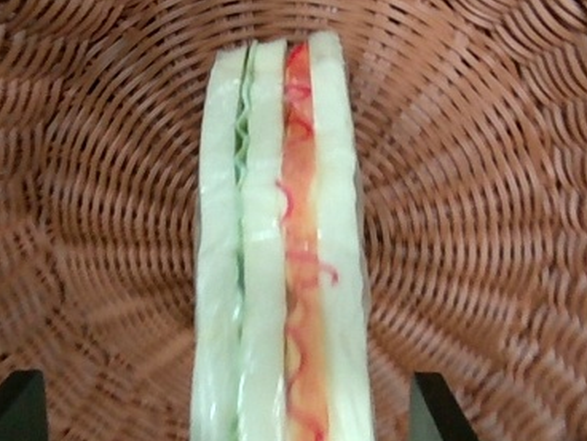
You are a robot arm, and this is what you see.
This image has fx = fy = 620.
Should the camera pan left to bring the brown woven basket near (530,109) to the centre of the shot? -> No.
Suppose the brown woven basket near (530,109) gets bumped leftward in the photo. Does that move it toward the centre? -> Yes.
